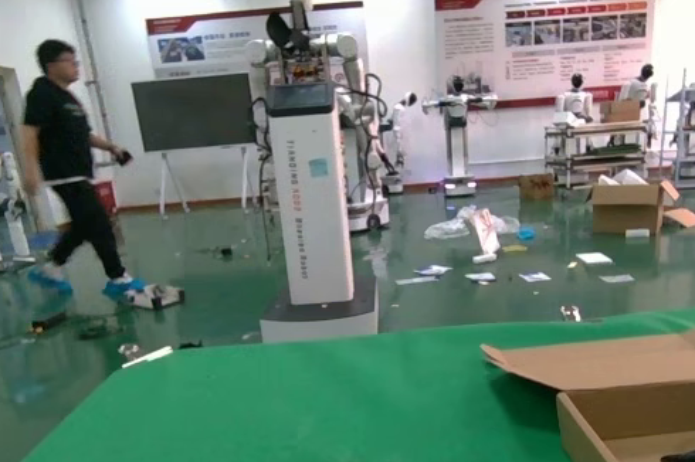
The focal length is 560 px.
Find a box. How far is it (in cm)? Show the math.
Location: (613, 112)
Opposite edges: (600, 111), (640, 111)
Span in pixels = 640 - 600 = 40 px
Actual span ≈ 39.4 cm
Depth = focal length × actual span / span in pixels = 560 × 39.4 / 40 = 551.6 cm
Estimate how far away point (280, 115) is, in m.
2.320
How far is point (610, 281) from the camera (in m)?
3.339
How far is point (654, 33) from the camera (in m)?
6.100
